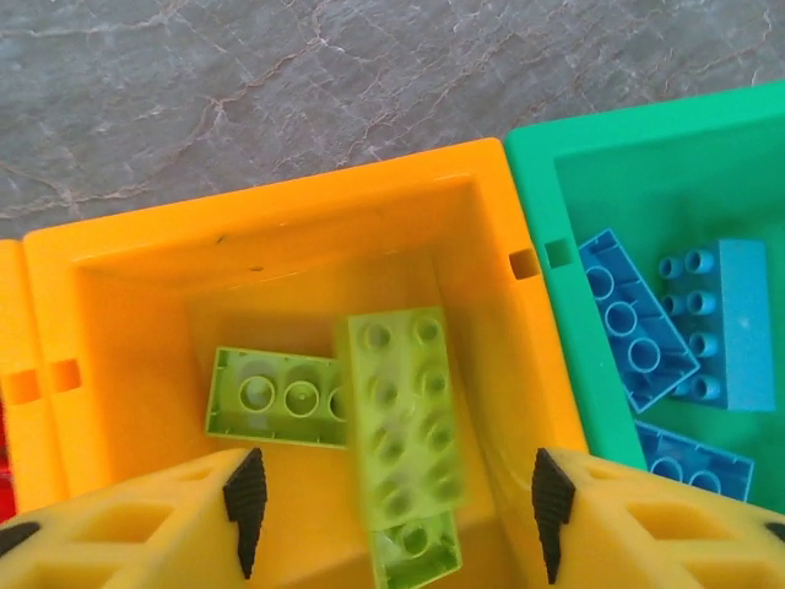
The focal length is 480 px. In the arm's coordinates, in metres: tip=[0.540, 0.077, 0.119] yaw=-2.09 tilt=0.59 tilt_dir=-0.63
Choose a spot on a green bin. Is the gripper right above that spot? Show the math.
Green bin: at (638, 135)
Where the gripper would land: (382, 419)
Error right in the picture ≈ 0.068 m
Error up in the picture ≈ 0.081 m
Picture right, in the arm's axes = (cos(yaw), sin(yaw)) = (cos(-2.09), sin(-2.09)) = (-0.496, -0.868)
Picture up, in the arm's axes = (-sin(yaw), cos(yaw)) = (0.868, -0.496)
Move = error right · picture right + error up · picture up = 0.068 · (-0.496, -0.868) + 0.081 · (0.868, -0.496) = (0.037, -0.099) m
Target = tip + move = (0.540, 0.077) + (0.037, -0.099) = (0.577, -0.022) m
Distance to move = √(0.037² + (-0.099)²) = 0.106 m
Lined up (within 0.02 m)? 0.106 ≥ 0.02, so no
